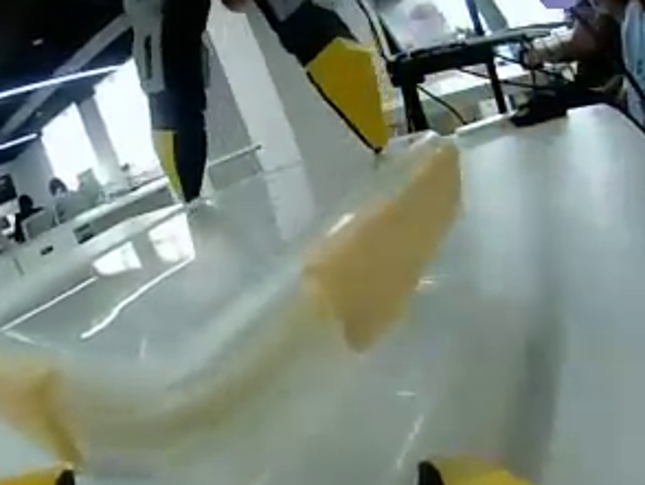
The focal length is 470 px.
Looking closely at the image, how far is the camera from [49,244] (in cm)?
230.6

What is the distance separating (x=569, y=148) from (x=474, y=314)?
0.315 metres

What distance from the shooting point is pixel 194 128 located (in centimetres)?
24.6

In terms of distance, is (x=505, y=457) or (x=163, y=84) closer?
(x=505, y=457)

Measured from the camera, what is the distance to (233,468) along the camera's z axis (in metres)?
0.149

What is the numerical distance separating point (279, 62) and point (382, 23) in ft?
14.519

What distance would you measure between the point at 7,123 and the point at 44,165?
0.847 m

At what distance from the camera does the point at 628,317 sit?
0.154 m

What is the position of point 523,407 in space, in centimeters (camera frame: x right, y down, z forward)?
(6.8, 5.2, 13.5)

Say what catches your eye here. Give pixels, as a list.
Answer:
- box [229,367]

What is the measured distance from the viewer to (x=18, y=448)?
0.631 feet

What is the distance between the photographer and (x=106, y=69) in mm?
4841

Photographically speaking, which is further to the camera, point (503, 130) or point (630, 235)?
point (503, 130)

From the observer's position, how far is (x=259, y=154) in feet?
13.943

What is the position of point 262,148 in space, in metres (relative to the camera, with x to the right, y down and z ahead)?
(-0.548, -0.881, 4.235)

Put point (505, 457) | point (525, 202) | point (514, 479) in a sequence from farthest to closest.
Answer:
1. point (525, 202)
2. point (505, 457)
3. point (514, 479)

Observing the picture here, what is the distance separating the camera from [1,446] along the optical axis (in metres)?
0.198

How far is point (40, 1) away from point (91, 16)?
0.844 metres
